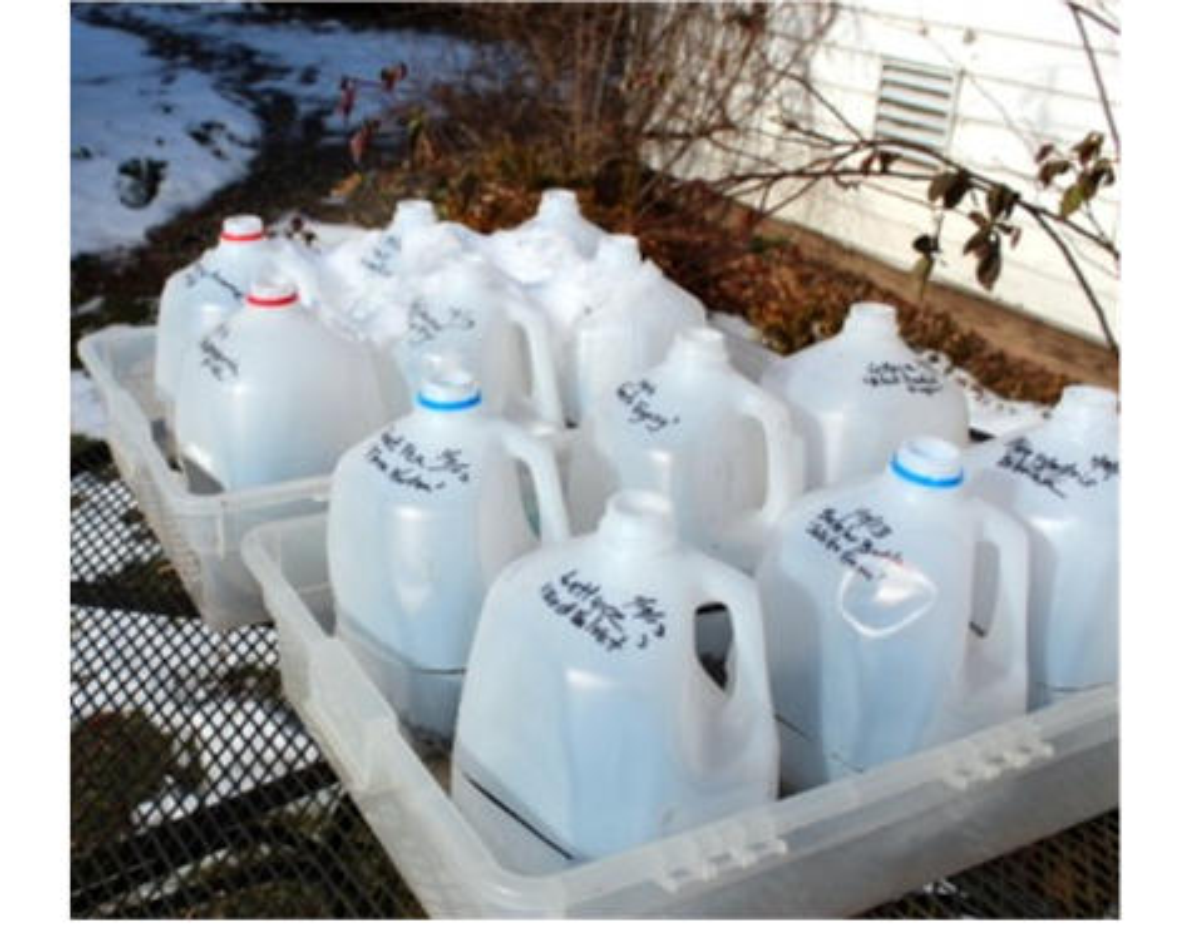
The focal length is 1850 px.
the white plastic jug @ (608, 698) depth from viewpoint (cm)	105.5
